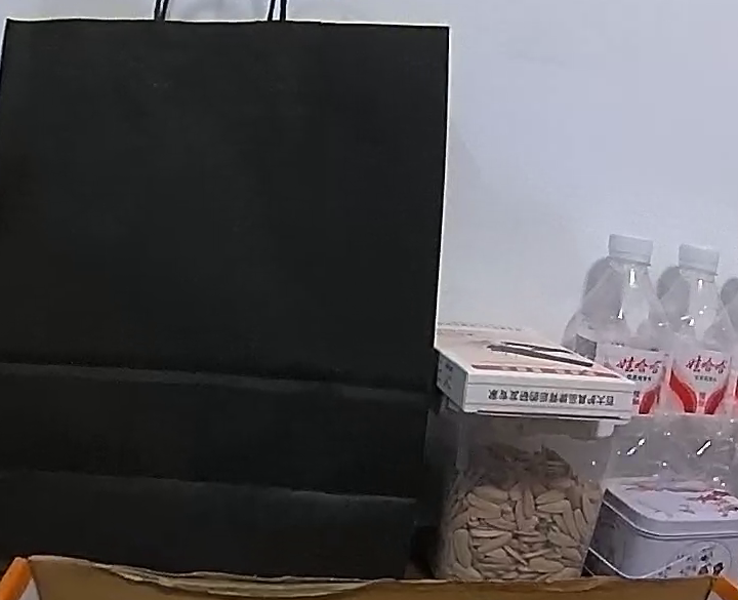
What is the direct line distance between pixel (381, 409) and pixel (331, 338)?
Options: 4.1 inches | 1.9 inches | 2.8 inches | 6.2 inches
1.9 inches
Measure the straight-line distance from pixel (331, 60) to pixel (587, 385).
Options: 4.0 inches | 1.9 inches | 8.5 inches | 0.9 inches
8.5 inches
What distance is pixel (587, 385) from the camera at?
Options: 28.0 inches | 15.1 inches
15.1 inches
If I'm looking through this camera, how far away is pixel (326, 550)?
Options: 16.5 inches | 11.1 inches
16.5 inches
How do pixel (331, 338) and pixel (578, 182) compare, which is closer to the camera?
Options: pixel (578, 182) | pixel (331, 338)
pixel (331, 338)
